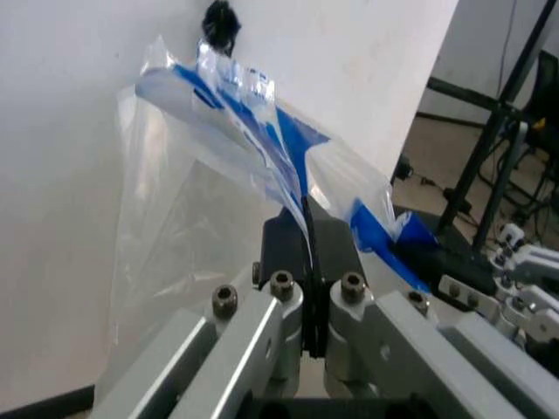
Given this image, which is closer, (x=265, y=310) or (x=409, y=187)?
(x=265, y=310)

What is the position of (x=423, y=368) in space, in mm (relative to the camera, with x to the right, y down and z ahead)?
(32, 25, 62)

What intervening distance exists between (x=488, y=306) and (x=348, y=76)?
45.7 cm

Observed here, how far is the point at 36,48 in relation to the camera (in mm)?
325

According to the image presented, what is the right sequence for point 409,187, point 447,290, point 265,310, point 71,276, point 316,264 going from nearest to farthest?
point 265,310
point 316,264
point 447,290
point 71,276
point 409,187

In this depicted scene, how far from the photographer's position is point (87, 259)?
1.500 ft

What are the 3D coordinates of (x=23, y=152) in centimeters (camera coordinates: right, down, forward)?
(-32.4, -5.8, 35.9)

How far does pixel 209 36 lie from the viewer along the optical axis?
377 millimetres

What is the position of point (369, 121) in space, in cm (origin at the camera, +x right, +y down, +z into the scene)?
(20.3, -15.1, 63.1)

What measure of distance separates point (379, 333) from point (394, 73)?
2.061 feet

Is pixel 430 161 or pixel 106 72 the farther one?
pixel 430 161

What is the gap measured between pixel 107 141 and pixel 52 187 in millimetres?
87

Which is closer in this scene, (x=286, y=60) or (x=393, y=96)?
(x=286, y=60)

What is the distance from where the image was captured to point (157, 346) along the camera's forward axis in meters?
0.070

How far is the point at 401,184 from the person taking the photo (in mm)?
1965

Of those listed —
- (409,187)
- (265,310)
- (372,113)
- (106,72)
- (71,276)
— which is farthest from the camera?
(409,187)

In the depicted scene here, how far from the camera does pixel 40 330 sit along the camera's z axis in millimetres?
471

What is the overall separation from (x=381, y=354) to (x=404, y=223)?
0.439 ft

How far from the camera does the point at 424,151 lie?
260.2cm

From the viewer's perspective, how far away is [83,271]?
463 mm

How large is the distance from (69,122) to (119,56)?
0.305 feet

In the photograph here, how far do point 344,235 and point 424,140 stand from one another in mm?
3067

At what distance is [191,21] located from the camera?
1.270 ft
